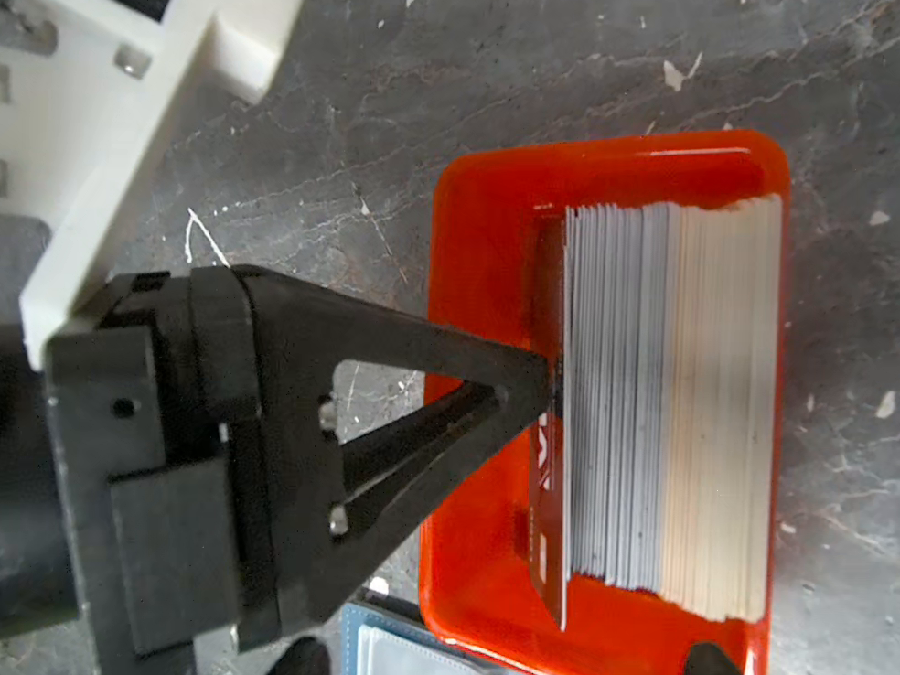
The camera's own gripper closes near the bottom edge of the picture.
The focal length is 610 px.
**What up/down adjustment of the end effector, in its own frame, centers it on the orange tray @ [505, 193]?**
Up 0.036 meters

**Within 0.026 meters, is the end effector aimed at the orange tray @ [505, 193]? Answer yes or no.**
No

